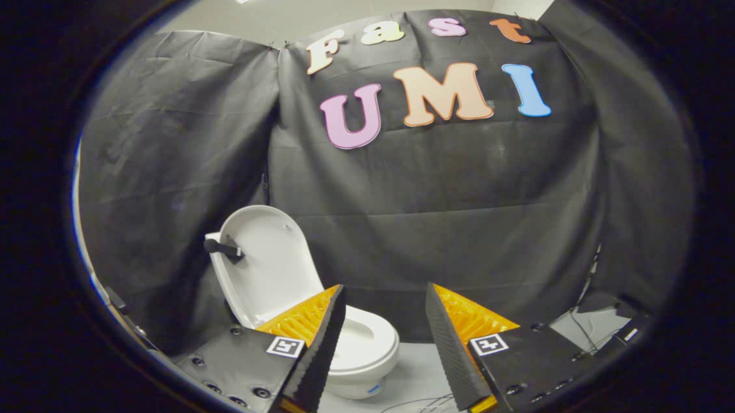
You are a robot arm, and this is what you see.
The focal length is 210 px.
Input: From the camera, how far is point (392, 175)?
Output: about 79.7 centimeters
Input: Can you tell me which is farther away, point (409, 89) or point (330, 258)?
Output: point (330, 258)
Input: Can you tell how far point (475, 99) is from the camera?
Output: about 62.1 centimeters
